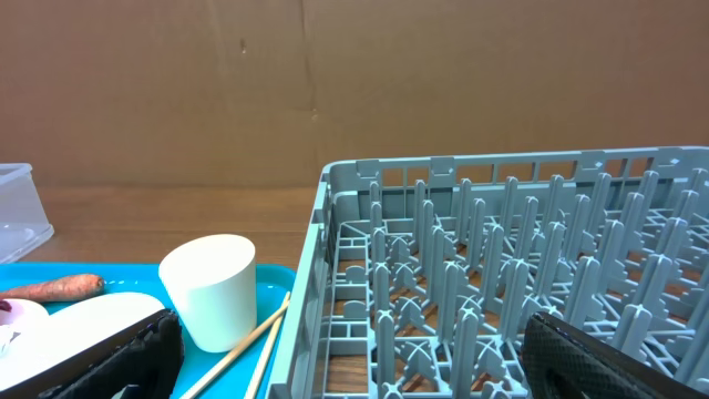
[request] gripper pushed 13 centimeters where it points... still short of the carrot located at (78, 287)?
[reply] Yes
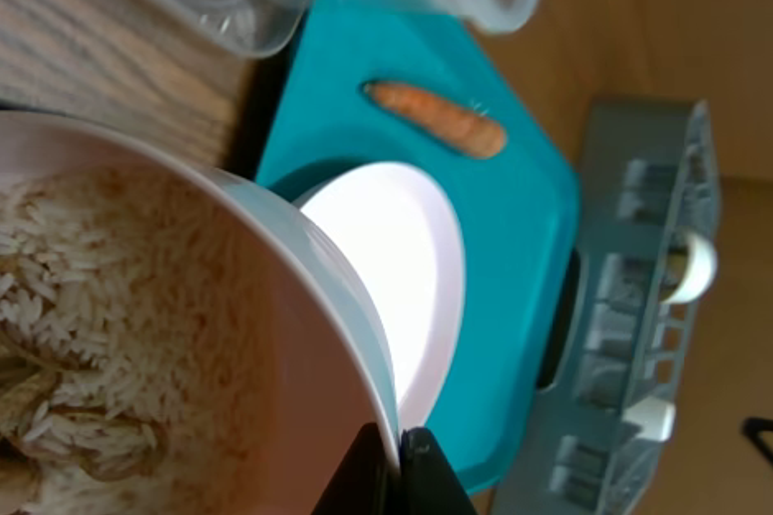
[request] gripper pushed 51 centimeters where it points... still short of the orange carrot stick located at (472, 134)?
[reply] No
